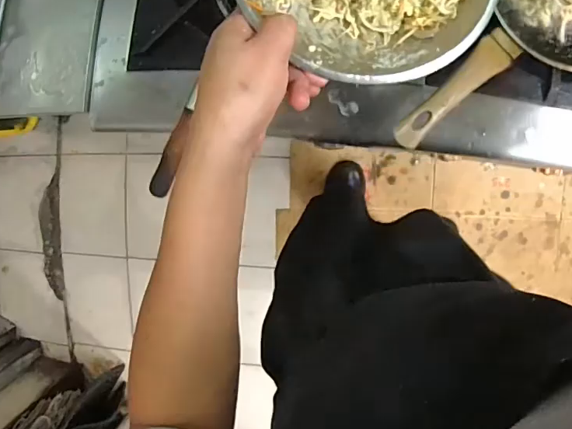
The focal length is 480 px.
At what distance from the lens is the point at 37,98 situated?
1.859 ft

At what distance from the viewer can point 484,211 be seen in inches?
48.35

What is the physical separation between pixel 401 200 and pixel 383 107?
2.455 feet

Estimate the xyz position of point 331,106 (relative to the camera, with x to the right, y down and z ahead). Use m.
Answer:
(0.048, -0.122, 0.528)

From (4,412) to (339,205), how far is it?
1049mm

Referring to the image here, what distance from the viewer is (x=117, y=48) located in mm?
551

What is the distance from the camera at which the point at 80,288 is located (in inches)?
56.40

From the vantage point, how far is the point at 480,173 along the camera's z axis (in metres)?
1.223

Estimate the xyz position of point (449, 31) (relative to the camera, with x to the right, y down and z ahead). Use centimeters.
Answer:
(12.8, -15.4, 35.9)

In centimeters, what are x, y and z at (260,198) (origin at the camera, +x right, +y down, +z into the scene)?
(-7.0, -4.3, 133.3)

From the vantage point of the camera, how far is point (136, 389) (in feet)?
1.047

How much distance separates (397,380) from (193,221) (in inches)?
6.42

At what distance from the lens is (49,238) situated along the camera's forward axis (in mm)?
1396

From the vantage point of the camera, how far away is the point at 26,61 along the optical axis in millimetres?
564

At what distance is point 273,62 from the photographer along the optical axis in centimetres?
31.0
